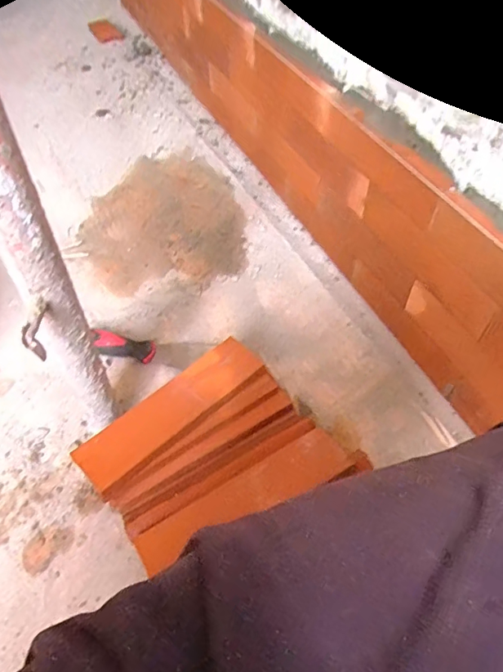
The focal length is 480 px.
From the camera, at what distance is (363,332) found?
0.677 m

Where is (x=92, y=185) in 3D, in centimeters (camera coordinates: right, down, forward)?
(-30.6, -28.9, 92.1)

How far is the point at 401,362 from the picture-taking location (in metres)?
0.660

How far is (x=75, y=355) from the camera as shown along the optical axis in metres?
0.463

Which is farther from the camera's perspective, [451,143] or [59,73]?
[59,73]

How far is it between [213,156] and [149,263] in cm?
31.9

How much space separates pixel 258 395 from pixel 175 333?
0.610ft

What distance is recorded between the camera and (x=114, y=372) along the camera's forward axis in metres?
0.667

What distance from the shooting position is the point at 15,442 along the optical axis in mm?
601

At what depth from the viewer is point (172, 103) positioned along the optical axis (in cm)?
111.7

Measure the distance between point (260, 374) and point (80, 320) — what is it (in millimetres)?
220

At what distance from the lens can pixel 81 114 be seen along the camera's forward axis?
1.112 meters

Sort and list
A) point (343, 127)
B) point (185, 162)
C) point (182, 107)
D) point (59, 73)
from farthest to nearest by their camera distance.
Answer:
point (59, 73), point (182, 107), point (185, 162), point (343, 127)

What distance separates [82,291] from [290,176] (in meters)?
0.410

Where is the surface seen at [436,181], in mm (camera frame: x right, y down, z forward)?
(193, -161, 499)

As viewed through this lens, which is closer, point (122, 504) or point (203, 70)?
point (122, 504)

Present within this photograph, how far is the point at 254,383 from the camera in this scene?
565 mm

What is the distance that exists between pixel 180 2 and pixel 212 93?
0.195 m

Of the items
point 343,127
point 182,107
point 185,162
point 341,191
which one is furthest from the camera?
point 182,107

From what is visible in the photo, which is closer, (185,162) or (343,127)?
(343,127)

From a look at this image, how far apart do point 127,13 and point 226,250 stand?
1110 millimetres

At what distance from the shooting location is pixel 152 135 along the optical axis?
1038 mm

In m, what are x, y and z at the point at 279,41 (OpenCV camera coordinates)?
(0.043, -0.448, 0.727)
